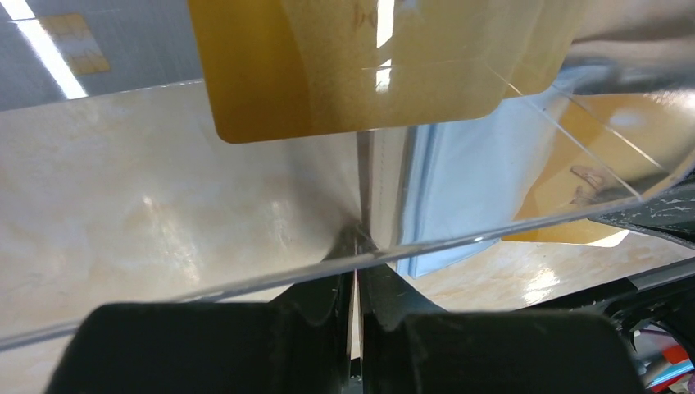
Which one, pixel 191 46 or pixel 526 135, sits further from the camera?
pixel 526 135

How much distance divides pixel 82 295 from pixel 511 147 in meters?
0.168

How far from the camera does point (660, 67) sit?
124 mm

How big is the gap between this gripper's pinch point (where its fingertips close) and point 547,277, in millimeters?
173

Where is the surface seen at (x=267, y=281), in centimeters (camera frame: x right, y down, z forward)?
(-3.8, 3.7, 15.6)

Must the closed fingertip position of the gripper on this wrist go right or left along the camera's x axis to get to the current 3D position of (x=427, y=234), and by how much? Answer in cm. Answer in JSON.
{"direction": "right", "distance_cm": 3.3}

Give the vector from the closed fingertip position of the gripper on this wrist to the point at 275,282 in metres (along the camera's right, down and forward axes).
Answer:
(-0.035, 0.019, 0.009)

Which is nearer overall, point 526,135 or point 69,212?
point 69,212

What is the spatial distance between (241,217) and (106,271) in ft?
0.170

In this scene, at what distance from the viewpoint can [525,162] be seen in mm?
140

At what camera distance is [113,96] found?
84 mm

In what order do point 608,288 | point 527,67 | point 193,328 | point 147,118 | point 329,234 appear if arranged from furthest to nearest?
point 608,288
point 329,234
point 147,118
point 527,67
point 193,328

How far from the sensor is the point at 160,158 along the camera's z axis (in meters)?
0.099

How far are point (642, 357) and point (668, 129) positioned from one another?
0.498 metres

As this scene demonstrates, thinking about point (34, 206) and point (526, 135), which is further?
point (526, 135)

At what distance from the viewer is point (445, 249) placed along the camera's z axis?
17.1cm

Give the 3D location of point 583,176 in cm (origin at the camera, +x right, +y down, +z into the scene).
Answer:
(9.9, -0.9, 15.1)

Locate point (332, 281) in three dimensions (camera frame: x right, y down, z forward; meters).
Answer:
(-0.005, 0.022, 0.091)

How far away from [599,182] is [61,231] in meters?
0.200

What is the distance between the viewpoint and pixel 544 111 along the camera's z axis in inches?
4.88

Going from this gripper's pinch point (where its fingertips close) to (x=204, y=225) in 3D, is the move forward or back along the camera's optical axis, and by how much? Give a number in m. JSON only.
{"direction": "back", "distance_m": 0.027}

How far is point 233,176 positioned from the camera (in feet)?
0.363

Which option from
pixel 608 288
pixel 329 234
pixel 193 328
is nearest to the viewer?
pixel 193 328

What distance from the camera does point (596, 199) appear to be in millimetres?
148

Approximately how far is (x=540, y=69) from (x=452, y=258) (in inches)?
5.08

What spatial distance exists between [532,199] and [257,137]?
0.448 ft

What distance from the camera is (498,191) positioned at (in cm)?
14.8
